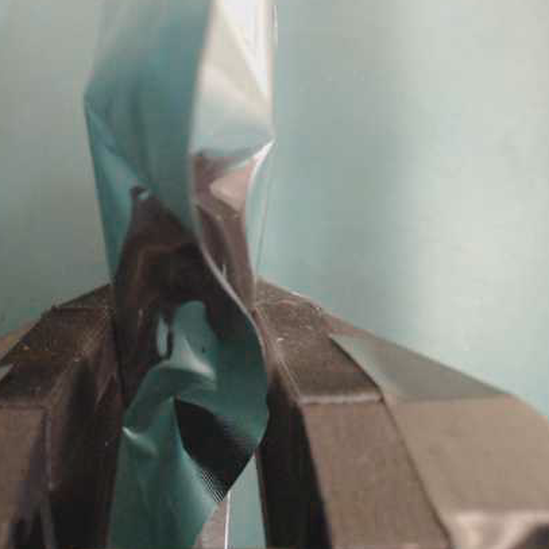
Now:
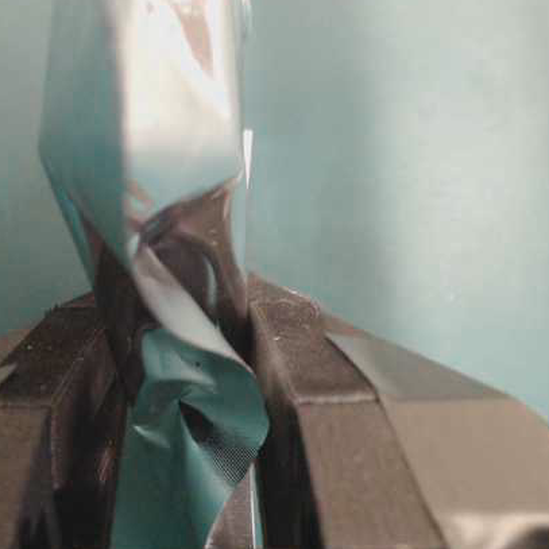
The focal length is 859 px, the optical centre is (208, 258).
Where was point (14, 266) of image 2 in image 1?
[24, 279]
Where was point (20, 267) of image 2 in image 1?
[31, 280]
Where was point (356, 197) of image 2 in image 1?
[353, 240]
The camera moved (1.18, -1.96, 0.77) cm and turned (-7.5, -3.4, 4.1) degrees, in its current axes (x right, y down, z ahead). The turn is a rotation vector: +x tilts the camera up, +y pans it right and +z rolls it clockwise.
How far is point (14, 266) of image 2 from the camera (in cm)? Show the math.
Same point in image 1: (24, 279)
Lens distortion: small
With the camera's turn undone = (24, 279) rotated by (7.5, 3.4, -4.1) degrees = (74, 178)
Disparity in y = 178 − 266 = -88 px
Pixels from centre = 178 − 258 = -80 px
Depth = (focal length × move down − pixels from centre × move ahead) ÷ disparity = (859 × (-1.96) − (-80) × 0.77) ÷ (-88) = (-1683.64 − (-61.6)) ÷ (-88) = -1622.04 ÷ (-88) = 18.4 cm
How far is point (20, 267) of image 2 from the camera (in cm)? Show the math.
Same point in image 1: (31, 280)
Lens distortion: small
With the camera's turn undone = (31, 280) rotated by (7.5, 3.4, -4.1) degrees = (81, 178)
Disparity in y = 178 − 267 = -89 px
Pixels from centre = 178 − 258 = -80 px
Depth = (focal length × move down − pixels from centre × move ahead) ÷ disparity = (859 × (-1.96) − (-80) × 0.77) ÷ (-89) = (-1683.64 − (-61.6)) ÷ (-89) = -1622.04 ÷ (-89) = 18.2 cm
